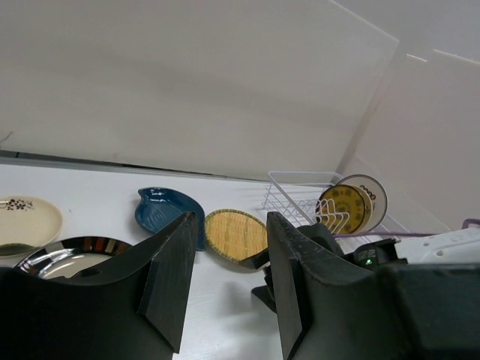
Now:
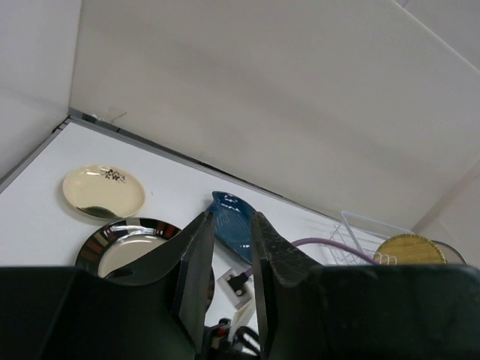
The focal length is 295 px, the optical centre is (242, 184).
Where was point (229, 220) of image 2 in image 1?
[164, 214]
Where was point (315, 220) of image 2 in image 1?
[249, 187]
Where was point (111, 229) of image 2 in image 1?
[30, 263]
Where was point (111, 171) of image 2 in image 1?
[13, 201]
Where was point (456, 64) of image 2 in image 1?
[332, 10]
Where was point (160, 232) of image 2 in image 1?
[89, 248]
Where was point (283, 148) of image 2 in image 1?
[197, 127]
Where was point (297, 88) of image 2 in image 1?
[193, 63]
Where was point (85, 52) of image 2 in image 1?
out of view
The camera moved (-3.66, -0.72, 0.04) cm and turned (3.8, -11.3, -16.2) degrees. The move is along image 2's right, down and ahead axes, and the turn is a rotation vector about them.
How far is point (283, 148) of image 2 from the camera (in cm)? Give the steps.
In image 1: (197, 127)
Lens distortion: small
Without the rotation = (197, 127) rotated by (-3.8, 11.3, 16.2) degrees = (270, 145)
Shift in x = 270 - 283 = -13 px
Pixels from centre = 270 - 242 = 28 px
Depth = (focal length × move right - pixels from centre × move ahead) / shift = (295 × (-3.66) - 28 × 0.04) / (-13) = (-1079.7 - 1.12) / (-13) = -1080.82 / (-13) = 83.1 cm
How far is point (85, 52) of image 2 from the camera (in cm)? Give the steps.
In image 1: out of view, so can't triangulate
Estimated depth ≈ 65.5 cm
